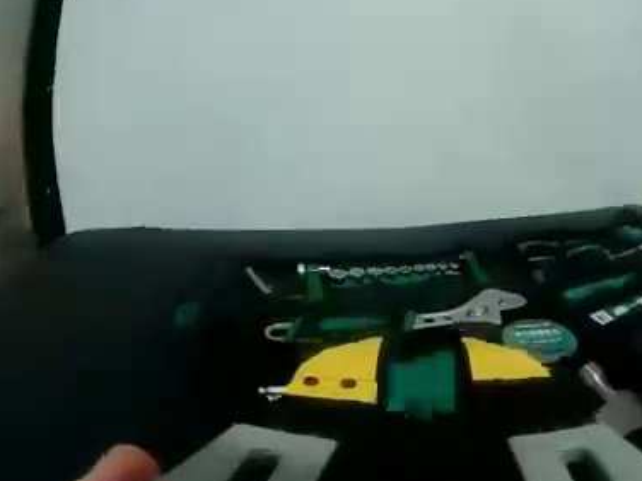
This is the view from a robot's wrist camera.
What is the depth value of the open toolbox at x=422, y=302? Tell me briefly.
Maybe 28.5 cm.
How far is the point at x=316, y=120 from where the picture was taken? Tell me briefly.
Roughly 53.4 cm.
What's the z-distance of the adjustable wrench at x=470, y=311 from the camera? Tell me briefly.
Maybe 26.1 cm.
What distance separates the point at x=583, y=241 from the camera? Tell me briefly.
Roughly 36.7 cm from the viewpoint.
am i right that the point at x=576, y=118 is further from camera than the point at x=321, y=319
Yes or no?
Yes
